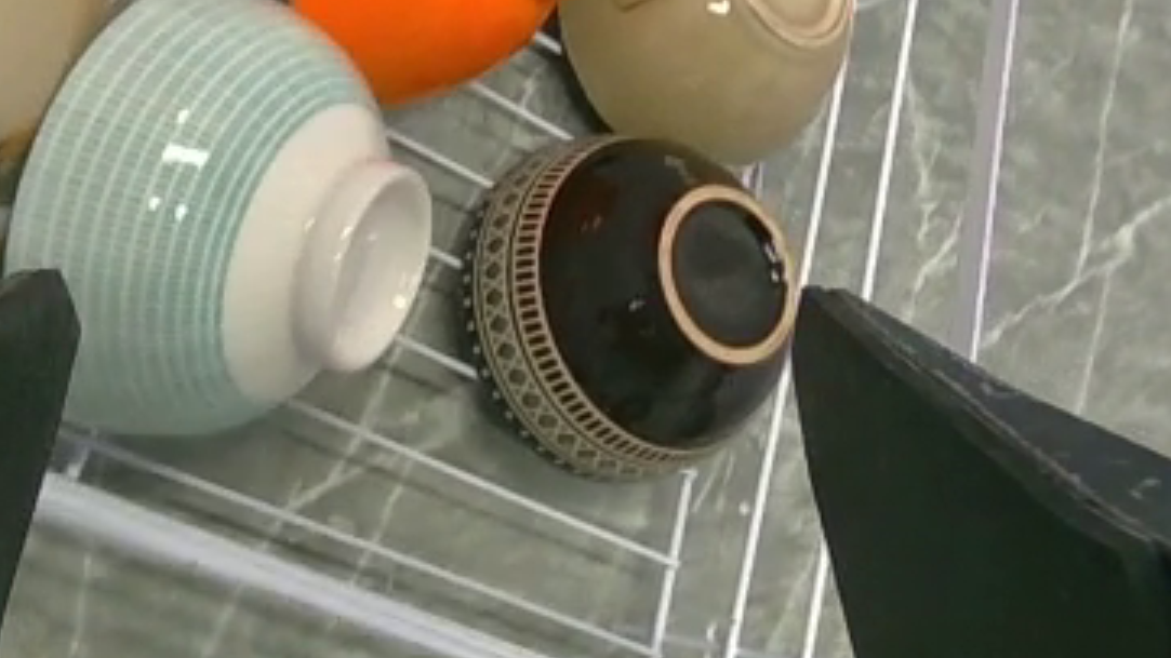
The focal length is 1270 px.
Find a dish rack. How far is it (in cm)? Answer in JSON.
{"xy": [666, 604], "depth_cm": 43.1}
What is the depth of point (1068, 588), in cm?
8.0
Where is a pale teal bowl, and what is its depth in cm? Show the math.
Location: (228, 215)
Edge pixels: (114, 20), (290, 392)
Apparent size = sqrt((290 - 114)^2 + (392 - 20)^2) = 412 px
Real size ≈ 9.0 cm
Distance from the camera = focal length * real size / apparent size = 1270 * 9.0 / 412 = 27.7 cm
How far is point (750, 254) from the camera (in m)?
0.377
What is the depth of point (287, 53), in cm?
27.9
